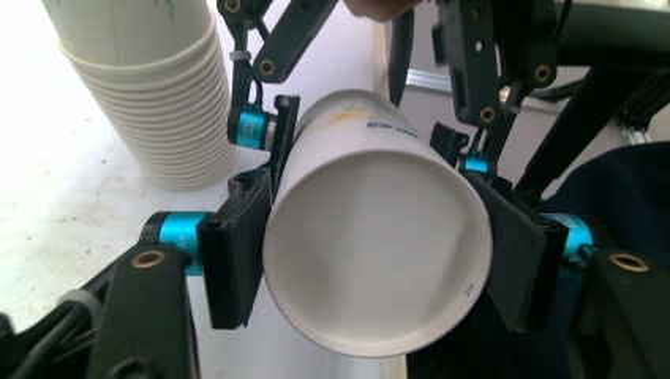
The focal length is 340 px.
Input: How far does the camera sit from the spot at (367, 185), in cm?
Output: 7.6 cm
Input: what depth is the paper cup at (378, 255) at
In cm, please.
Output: 8.3 cm
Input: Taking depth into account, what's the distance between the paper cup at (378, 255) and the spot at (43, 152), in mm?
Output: 278 mm
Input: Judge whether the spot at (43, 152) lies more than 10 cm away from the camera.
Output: yes
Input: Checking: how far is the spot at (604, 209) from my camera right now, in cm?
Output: 26.9 cm
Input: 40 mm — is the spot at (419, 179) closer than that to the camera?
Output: no
